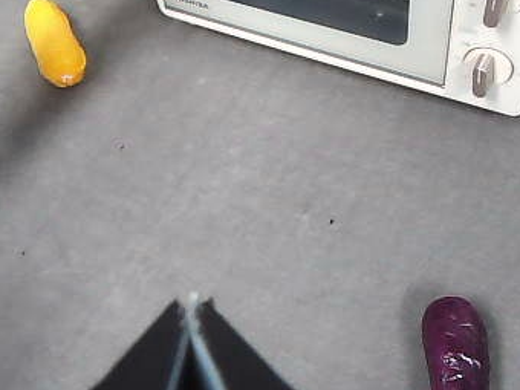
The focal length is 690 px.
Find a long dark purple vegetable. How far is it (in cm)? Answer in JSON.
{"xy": [453, 331], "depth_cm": 46.6}
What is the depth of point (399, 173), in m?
0.588
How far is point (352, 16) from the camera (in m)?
0.575
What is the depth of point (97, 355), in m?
0.555
